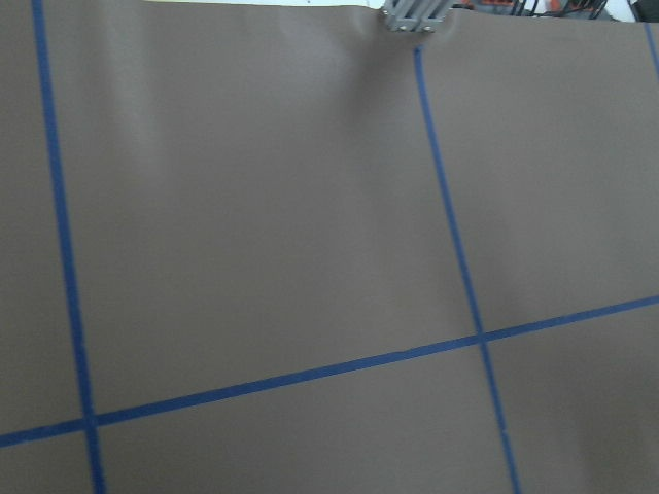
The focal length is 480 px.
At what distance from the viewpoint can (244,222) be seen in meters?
0.48

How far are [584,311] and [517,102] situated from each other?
0.27 meters

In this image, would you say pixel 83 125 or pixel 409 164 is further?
pixel 409 164

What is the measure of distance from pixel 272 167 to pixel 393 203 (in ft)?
0.46

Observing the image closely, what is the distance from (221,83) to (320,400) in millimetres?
339

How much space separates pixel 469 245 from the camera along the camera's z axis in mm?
550

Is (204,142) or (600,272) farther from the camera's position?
(600,272)

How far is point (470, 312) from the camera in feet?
1.76

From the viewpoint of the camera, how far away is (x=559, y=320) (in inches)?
22.37

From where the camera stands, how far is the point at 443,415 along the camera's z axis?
50.5 cm

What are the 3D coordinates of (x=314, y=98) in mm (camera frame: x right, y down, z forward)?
(-17, -167, 527)

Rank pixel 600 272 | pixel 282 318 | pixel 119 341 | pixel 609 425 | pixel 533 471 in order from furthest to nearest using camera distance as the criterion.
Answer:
1. pixel 600 272
2. pixel 609 425
3. pixel 533 471
4. pixel 282 318
5. pixel 119 341

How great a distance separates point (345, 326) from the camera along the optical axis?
492mm

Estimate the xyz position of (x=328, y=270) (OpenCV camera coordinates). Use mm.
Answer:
(-1, 21, 498)

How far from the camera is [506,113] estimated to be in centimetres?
59.9

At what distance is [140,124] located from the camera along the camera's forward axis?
0.47m

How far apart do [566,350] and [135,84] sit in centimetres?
55.6

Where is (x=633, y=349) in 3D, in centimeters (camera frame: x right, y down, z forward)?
(37.6, 12.4, 59.1)

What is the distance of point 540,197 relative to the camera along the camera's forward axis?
591 millimetres

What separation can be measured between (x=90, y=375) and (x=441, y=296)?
0.35m

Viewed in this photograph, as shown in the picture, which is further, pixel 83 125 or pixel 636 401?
pixel 636 401

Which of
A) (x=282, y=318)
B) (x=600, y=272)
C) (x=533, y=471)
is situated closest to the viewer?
(x=282, y=318)

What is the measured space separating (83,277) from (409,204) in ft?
1.11
